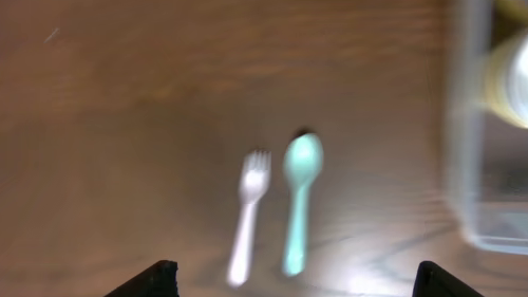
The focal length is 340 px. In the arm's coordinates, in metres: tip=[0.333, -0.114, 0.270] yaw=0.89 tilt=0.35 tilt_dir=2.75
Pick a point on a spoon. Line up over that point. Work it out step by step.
Spoon: at (303, 159)
Where the gripper would land: (316, 158)
Offset right in the picture ≈ -0.014 m
Offset up in the picture ≈ -0.001 m
Picture right, in the arm's axes = (cos(yaw), sin(yaw)) = (cos(0.89), sin(0.89)) = (0.629, 0.777)
Picture up, in the arm's axes = (-sin(yaw), cos(yaw)) = (-0.777, 0.629)
Move = offset right * picture right + offset up * picture up = -0.014 * (0.629, 0.777) + (-0.001) * (-0.777, 0.629) = (-0.008, -0.012) m
New position = tip + move = (0.333, -0.114) + (-0.008, -0.012) = (0.325, -0.126) m
Distance to move = sqrt((-0.008)^2 + (-0.012)^2) = 0.014 m
Already lined up (within 0.02 m)? 0.014 < 0.02, so yes
